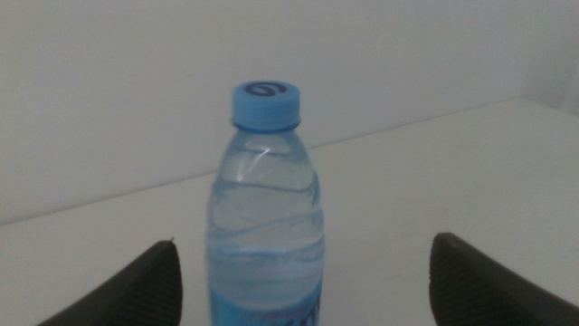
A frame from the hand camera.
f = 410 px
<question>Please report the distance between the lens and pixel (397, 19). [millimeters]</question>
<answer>489 mm.</answer>
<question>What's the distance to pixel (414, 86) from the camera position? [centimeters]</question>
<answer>55.0 cm.</answer>
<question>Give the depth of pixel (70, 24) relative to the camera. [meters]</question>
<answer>0.336 m.</answer>
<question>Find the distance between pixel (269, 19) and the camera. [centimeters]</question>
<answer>41.4 cm.</answer>
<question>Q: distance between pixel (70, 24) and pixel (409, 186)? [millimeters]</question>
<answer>358 mm.</answer>
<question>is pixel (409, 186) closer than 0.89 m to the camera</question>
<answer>Yes.</answer>
